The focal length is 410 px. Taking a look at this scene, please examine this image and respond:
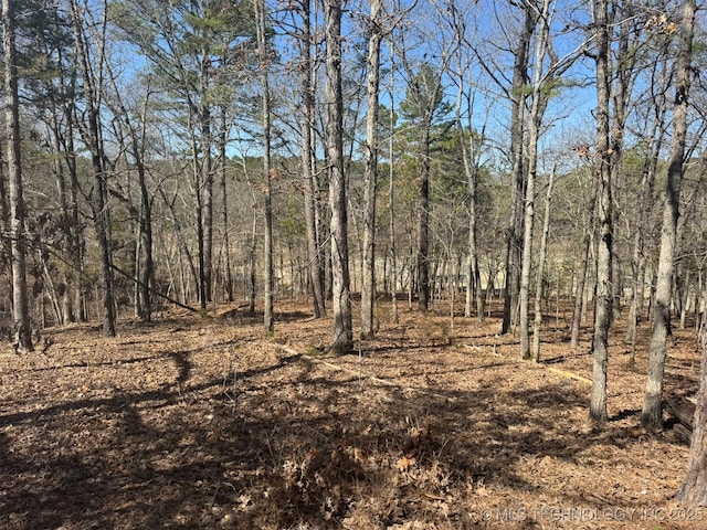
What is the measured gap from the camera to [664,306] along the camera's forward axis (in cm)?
503

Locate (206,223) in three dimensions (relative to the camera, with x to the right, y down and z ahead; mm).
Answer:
(-6587, -1850, 18266)

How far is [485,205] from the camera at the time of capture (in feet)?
69.4

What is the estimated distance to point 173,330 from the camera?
11742mm

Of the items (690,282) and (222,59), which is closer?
(222,59)

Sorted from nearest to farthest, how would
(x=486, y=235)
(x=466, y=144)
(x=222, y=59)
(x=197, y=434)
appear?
1. (x=197, y=434)
2. (x=222, y=59)
3. (x=466, y=144)
4. (x=486, y=235)

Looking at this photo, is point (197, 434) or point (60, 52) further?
point (60, 52)

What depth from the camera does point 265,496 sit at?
4.08 m

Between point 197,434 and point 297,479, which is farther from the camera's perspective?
point 197,434

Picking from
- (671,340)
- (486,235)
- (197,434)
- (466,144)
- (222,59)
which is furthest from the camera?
(486,235)

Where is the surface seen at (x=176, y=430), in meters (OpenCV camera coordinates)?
(-2.35, 2.19, 5.42)

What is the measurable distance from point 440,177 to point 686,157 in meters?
10.7

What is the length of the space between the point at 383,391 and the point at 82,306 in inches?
691

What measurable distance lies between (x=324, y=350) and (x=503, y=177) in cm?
1386

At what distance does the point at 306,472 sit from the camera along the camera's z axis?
4.30 m

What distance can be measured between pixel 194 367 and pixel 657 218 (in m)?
15.5

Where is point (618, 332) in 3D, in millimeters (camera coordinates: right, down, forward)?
(9486, 2436, 14664)

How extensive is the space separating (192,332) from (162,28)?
10.8m

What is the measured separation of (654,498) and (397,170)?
1717 cm

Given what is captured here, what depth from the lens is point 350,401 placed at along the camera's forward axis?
21.3 feet

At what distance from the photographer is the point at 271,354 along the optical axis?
862cm

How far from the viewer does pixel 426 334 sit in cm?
1172

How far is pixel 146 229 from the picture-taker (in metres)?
15.2
